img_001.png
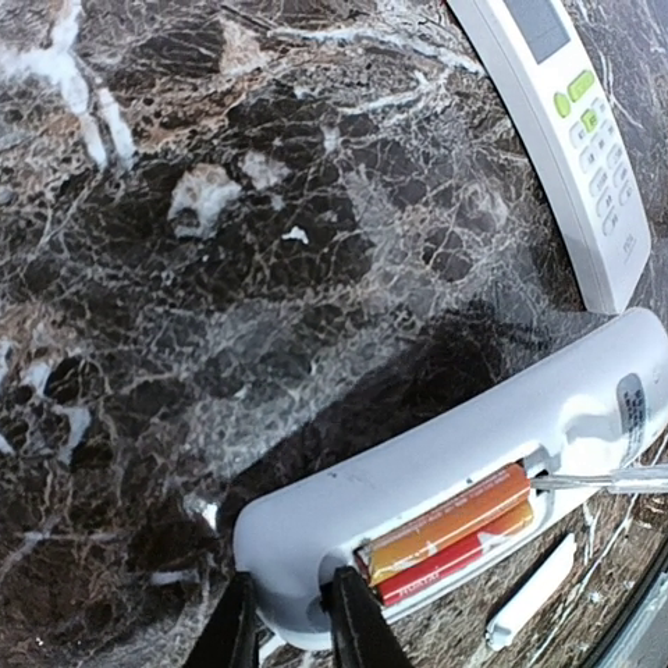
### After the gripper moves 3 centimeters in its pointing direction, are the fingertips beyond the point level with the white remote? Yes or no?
no

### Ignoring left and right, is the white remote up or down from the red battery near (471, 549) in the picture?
up

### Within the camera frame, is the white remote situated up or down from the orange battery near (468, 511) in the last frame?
up

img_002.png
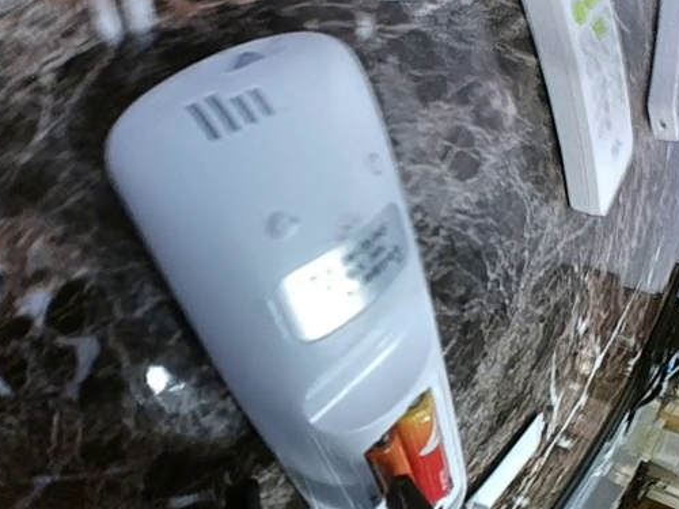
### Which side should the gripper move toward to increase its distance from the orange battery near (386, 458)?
left

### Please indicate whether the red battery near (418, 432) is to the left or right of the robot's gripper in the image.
right

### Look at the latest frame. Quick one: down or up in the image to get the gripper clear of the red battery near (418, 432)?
down

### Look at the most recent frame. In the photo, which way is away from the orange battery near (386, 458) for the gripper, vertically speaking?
down

